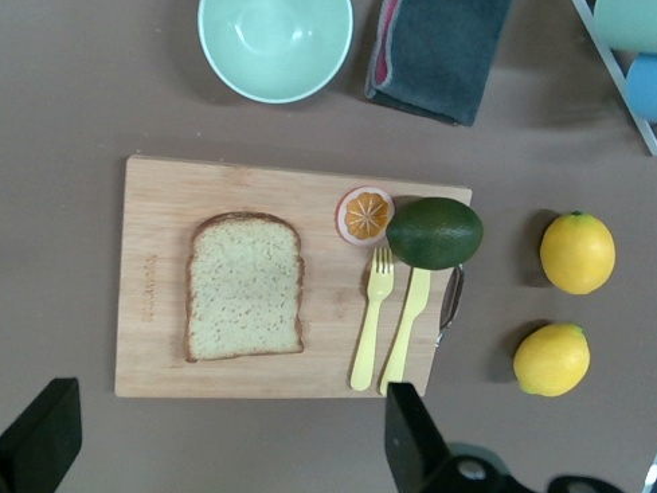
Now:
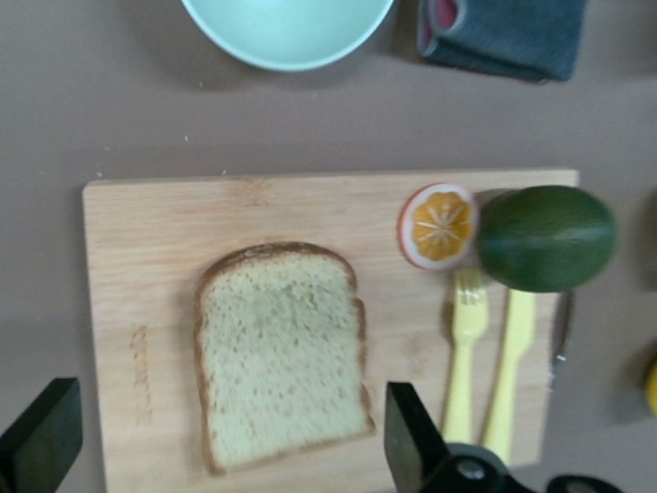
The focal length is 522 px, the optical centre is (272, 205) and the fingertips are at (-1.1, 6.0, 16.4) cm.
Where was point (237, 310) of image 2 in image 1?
[217, 252]
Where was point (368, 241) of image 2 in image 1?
[314, 219]
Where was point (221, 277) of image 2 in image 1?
[209, 229]
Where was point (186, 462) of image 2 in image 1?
[171, 352]
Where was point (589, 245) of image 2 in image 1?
[456, 240]
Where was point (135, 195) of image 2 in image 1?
[160, 168]
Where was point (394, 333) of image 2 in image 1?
[325, 286]
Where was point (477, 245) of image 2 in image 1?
[386, 231]
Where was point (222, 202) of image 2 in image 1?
[217, 179]
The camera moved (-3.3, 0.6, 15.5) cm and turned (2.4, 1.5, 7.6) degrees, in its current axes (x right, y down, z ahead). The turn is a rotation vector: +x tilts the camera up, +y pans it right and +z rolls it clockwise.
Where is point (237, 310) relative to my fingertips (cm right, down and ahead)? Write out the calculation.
In image 1: (217, 252)
Lens distortion: small
Corrected for the turn = (217, 252) rotated by (-2.4, -1.5, -7.6) degrees = (211, 282)
Shift in y = 282 - 310 = -28 px
Pixels from centre = 282 - 205 = 77 px
Depth = (focal length * move down - pixels from centre * move ahead) / shift = (522 * 0.6 - 77 * 15.5) / (-28) = (313.2 - 1193.5) / (-28) = -880.3 / (-28) = 31.4 cm
Right of the camera = (x - centre x) * depth / focal length = (237 - 272) * 31.4 / 522 = -2.1 cm
Down from the camera = (y - centre y) * depth / focal length = (310 - 205) * 31.4 / 522 = 6.3 cm
From the fingertips = (right, down, depth) - fingertips = (-2.1, 6.3, 31.4) - (-1.1, 6.0, 16.4) = (-1.0, 0.3, 15.0) cm
Would closing now pinch that exact spot? no
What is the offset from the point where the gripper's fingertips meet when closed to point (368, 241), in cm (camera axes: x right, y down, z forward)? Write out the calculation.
In image 1: (314, 219)
Lens distortion: small
Corrected for the turn = (314, 219) rotated by (-2.4, -1.5, -7.6) degrees = (303, 236)
Shift in x = 303 - 368 = -65 px
Pixels from centre = 303 - 272 = 31 px
Depth = (focal length * move right - pixels from centre * move ahead) / shift = (522 * (-3.3) - 31 * 15.5) / (-65) = (-1722.6 - 480.5) / (-65) = -2203.1 / (-65) = 33.9 cm
Right of the camera = (x - centre x) * depth / focal length = (368 - 272) * 33.9 / 522 = 6.2 cm
Down from the camera = (y - centre y) * depth / focal length = (241 - 205) * 33.9 / 522 = 2.3 cm
From the fingertips = (right, down, depth) - fingertips = (6.2, 2.3, 33.9) - (-1.1, 6.0, 16.4) = (7.3, -3.7, 17.5) cm
Would closing now pinch that exact spot? no
